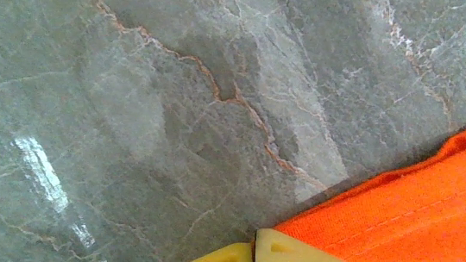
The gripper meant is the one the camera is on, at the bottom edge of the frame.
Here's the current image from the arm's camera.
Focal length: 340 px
What 3D move, in the hand's own frame, puts the fingertips on the orange cloth at pixel (x=437, y=227)? Report lengths in cm. Number only. Positive means left and down and forward. (-5, +0, +1)
